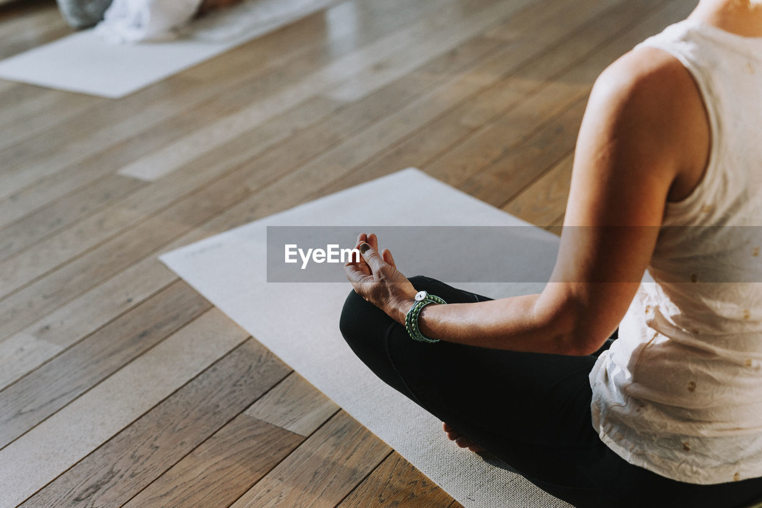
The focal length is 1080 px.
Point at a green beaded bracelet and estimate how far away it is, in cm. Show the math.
Location: (414, 314)
Endpoints: (414, 339), (425, 292)
Size in pixels = √((425 - 414)² + (339 - 292)²) = 48 px
Actual size ≈ 6.5 cm
Depth = focal length × actual size / size in pixels = 1080 × 6.5 / 48 = 146.2 cm
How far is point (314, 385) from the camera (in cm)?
185.3
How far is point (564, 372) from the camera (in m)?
1.438
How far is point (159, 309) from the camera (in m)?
2.107
